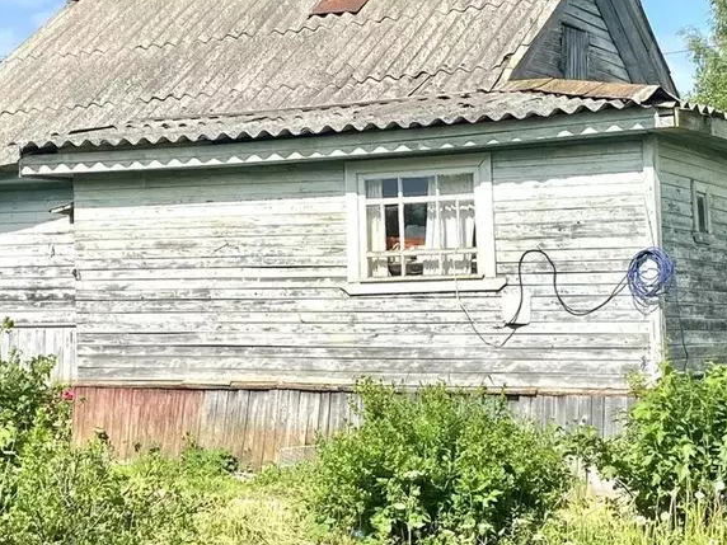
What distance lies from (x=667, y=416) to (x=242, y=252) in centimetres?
580

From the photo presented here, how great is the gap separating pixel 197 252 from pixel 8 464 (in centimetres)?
679

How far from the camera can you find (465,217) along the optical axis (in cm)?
1316

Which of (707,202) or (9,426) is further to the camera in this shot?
(707,202)

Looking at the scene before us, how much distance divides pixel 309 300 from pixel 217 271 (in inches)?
45.3

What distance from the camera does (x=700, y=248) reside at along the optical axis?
43.8 ft

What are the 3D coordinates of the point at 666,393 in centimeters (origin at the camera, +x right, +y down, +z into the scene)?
(220, 88, 990)

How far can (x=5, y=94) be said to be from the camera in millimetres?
18327

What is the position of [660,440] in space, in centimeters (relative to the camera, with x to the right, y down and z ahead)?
(211, 119, 973)

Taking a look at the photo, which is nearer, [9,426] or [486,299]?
[9,426]

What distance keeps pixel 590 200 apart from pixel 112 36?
8832 millimetres

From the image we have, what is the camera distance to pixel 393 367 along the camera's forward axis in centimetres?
1353

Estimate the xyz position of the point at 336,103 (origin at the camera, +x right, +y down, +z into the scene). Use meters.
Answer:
(-0.30, -1.86, 14.98)

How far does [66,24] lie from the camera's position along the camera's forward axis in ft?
65.2

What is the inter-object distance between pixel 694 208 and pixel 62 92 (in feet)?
28.4

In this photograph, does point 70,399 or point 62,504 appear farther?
point 70,399

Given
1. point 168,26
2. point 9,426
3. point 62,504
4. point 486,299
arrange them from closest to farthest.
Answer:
point 62,504
point 9,426
point 486,299
point 168,26

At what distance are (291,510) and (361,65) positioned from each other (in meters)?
6.30

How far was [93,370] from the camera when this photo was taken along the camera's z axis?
49.5 feet

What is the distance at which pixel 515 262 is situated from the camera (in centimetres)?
1289

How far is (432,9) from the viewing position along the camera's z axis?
54.2 feet

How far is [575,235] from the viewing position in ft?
41.5

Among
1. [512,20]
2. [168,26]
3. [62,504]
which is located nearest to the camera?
[62,504]
